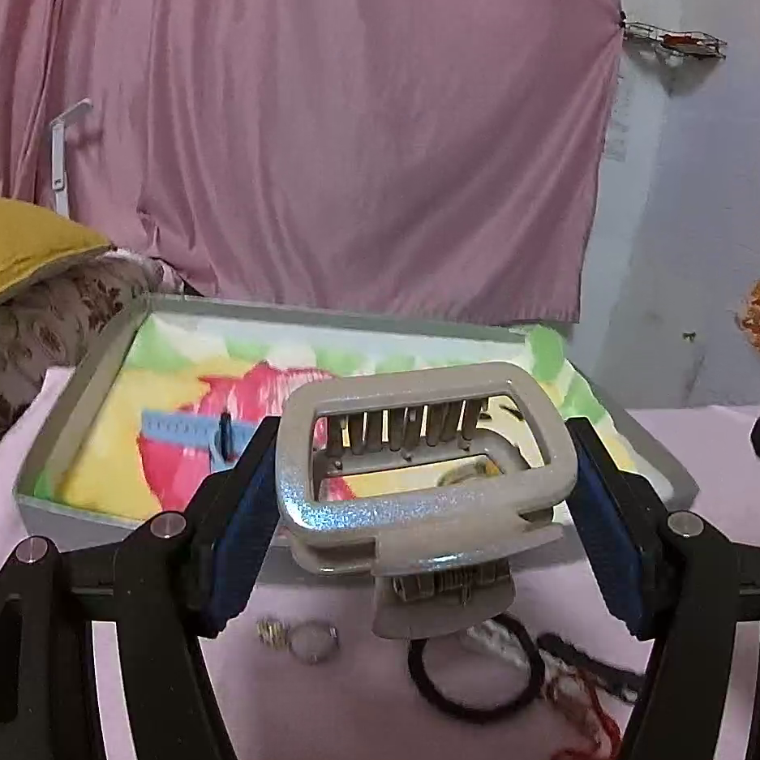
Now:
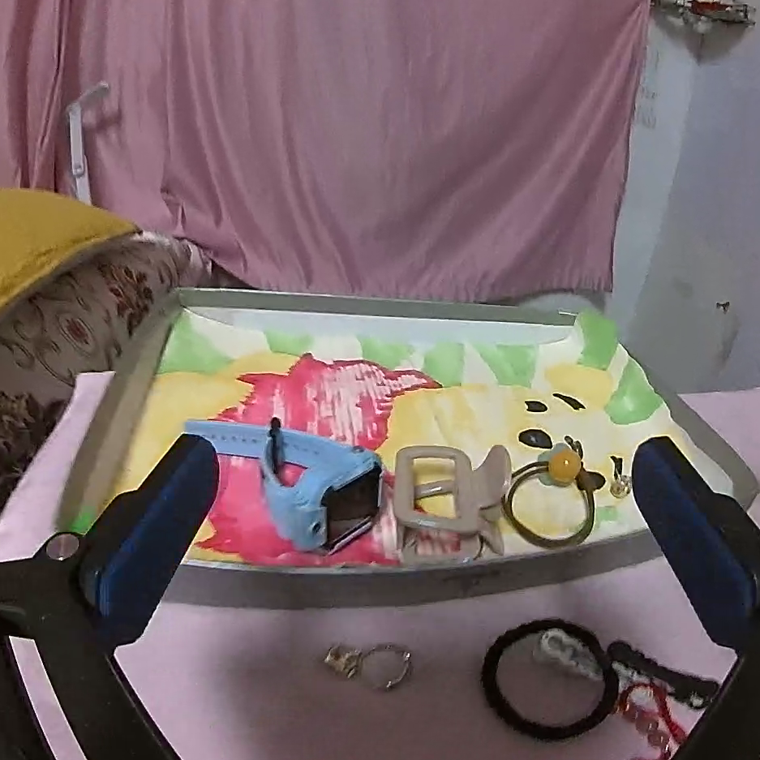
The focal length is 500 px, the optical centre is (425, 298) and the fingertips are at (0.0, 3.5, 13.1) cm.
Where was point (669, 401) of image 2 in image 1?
[613, 413]
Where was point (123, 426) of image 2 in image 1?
[85, 414]
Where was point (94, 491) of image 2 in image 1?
[53, 469]
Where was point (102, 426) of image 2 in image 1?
[64, 412]
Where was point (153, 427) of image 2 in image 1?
[113, 417]
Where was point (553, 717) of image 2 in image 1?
[478, 700]
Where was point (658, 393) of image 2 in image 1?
[602, 405]
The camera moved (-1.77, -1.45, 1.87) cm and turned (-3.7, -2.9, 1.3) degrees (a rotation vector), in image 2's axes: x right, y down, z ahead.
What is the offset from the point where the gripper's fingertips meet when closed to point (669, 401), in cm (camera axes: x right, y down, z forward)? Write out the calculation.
Same point in image 1: (613, 413)
Lens distortion: too large to triangulate
Depth ≈ 32.1 cm
Right of the camera ≈ 17.4 cm
Down from the camera ≈ 7.3 cm
From the fingertips = (right, down, depth) − fingertips = (17.4, 7.3, 32.1) − (0.0, 3.5, 13.1) = (17.4, 3.8, 19.0) cm
Would the fingertips close on that exact spot? no
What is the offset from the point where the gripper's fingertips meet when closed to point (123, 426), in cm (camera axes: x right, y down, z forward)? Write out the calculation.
Same point in image 1: (85, 414)
Lens distortion: too large to triangulate
Depth ≈ 22.9 cm
Right of the camera ≈ -16.4 cm
Down from the camera ≈ 6.9 cm
From the fingertips = (right, down, depth) − fingertips = (-16.4, 6.9, 22.9) − (0.0, 3.5, 13.1) = (-16.4, 3.4, 9.8) cm
Would the fingertips close on that exact spot? no
